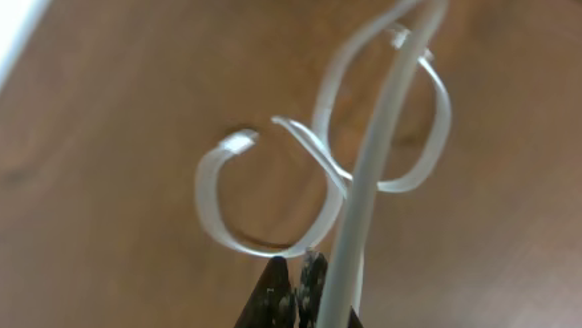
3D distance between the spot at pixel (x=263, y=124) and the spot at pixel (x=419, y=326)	7.1 inches.
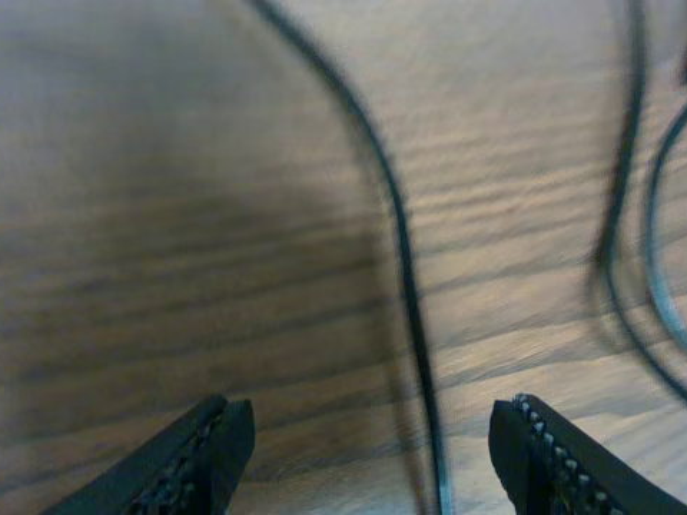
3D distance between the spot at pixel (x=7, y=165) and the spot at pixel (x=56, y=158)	0.4 inches.
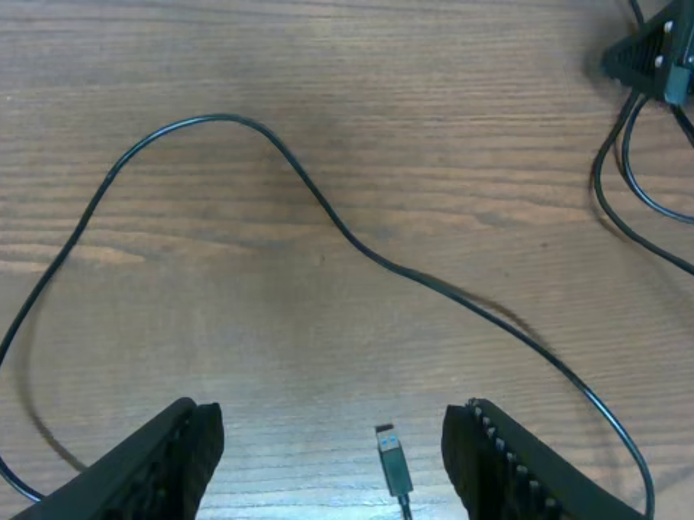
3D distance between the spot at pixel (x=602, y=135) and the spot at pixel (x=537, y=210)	3.6 inches.
